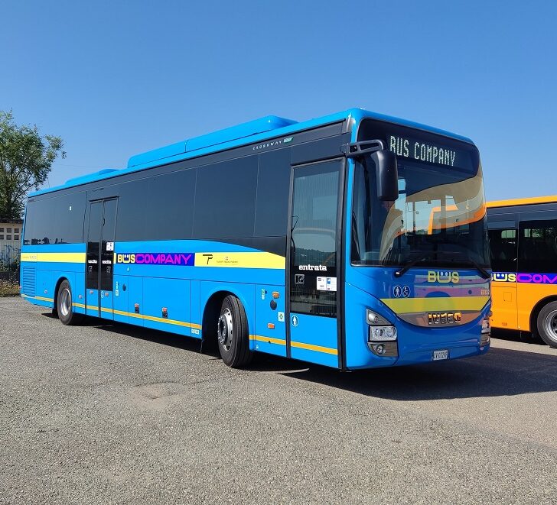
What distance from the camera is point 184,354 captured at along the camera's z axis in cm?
963

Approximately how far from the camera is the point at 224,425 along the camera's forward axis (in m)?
5.47

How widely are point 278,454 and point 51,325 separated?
10.6 metres

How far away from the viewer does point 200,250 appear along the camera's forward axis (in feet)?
30.1

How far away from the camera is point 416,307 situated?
6.66 metres

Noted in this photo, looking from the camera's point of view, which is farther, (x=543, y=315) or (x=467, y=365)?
(x=543, y=315)

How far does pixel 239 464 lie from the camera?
14.5ft

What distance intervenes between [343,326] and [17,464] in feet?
11.8

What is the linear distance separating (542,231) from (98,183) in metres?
9.65

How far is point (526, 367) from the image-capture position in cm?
878

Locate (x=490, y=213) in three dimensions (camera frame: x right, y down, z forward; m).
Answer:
(4.79, -0.88, 12.57)

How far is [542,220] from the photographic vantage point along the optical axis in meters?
11.4

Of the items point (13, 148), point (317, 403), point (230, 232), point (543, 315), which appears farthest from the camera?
point (13, 148)

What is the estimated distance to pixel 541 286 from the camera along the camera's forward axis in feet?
37.3

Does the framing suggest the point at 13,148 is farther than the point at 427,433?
Yes

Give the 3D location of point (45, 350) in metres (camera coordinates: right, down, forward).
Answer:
(-4.09, 1.72, 9.78)

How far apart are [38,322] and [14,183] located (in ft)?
114

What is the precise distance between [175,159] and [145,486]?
7.11 m

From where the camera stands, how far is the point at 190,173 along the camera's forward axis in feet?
31.8

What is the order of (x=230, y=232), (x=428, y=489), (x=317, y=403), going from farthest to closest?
(x=230, y=232) > (x=317, y=403) > (x=428, y=489)

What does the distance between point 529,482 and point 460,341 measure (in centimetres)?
309

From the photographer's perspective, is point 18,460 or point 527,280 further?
point 527,280

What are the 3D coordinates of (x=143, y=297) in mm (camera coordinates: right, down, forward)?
(-2579, 862, 10641)
